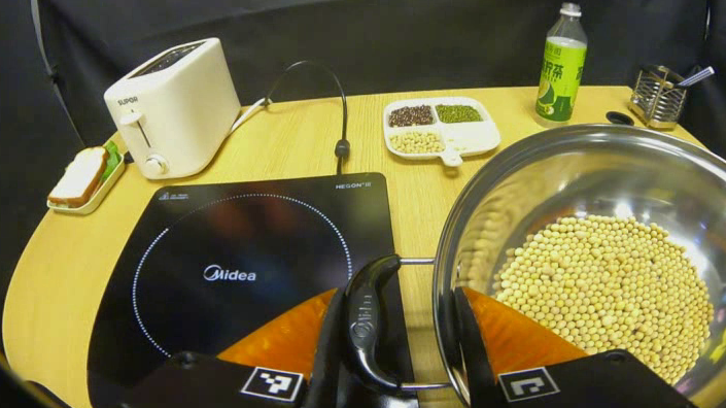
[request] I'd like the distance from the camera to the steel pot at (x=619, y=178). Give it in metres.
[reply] 0.202
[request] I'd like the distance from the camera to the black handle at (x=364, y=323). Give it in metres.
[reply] 0.126
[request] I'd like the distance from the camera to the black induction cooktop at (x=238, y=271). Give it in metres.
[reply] 0.249
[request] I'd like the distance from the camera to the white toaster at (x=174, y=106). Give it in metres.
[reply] 0.352
